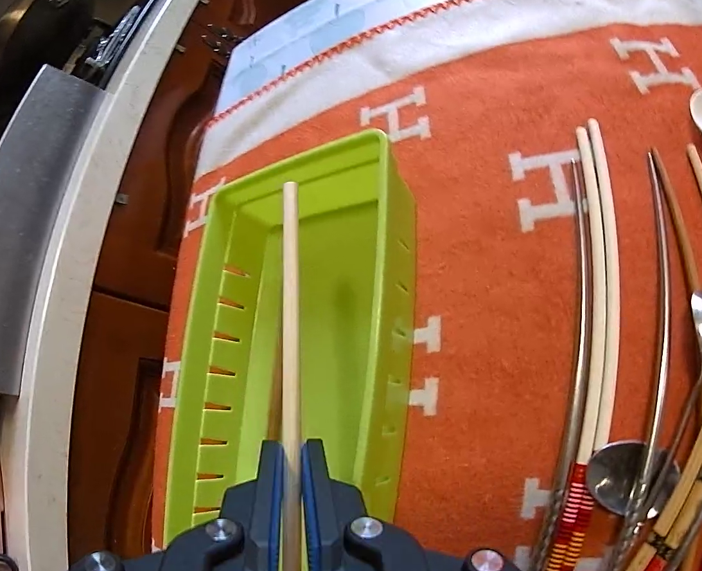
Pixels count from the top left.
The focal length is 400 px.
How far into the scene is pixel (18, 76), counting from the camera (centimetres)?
39.6

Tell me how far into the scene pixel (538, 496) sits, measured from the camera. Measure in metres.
0.128

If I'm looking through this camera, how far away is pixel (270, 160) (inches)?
11.1

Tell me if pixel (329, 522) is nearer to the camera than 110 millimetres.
yes

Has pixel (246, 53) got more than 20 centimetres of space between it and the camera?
yes

